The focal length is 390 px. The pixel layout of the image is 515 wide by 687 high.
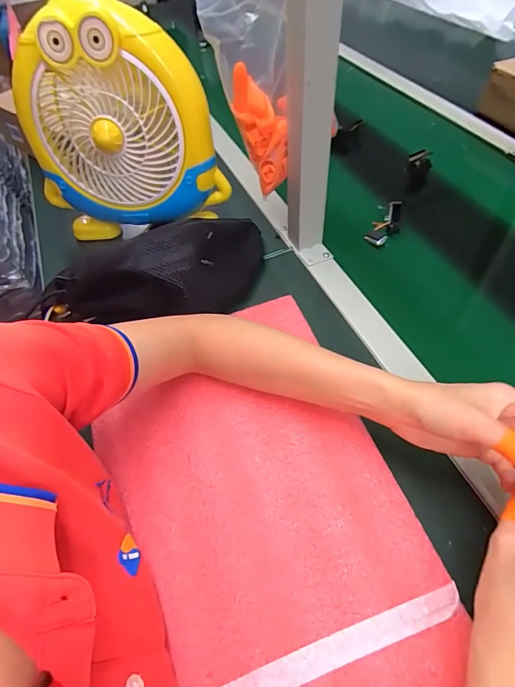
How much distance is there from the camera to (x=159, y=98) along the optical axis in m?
0.466

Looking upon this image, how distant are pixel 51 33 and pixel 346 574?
1.942 ft

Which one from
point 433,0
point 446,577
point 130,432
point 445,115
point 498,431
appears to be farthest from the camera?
point 433,0

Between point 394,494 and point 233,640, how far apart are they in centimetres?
17.5

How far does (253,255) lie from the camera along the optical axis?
549 millimetres

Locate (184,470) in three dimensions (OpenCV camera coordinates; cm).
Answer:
(-7.0, 12.2, 37.0)

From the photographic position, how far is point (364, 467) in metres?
0.358

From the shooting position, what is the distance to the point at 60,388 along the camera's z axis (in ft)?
0.854

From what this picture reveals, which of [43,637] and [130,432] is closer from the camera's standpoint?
[43,637]

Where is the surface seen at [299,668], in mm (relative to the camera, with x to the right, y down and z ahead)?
(31, 235, 275)

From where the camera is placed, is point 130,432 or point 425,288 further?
point 425,288

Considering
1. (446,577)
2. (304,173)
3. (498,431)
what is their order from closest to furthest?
(498,431) < (446,577) < (304,173)

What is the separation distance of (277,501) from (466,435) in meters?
0.166

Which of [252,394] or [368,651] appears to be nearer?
[368,651]

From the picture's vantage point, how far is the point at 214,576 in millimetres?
314

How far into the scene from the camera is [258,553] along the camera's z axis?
0.321 meters

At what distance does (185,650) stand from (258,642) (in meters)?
0.056

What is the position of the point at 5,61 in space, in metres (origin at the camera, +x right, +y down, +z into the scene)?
(-1.203, -1.340, 1.901)

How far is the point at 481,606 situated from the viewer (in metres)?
0.241

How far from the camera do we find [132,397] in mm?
417

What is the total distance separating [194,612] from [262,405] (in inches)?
7.43

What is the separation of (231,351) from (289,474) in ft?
0.416

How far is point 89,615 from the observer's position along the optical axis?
0.650 ft
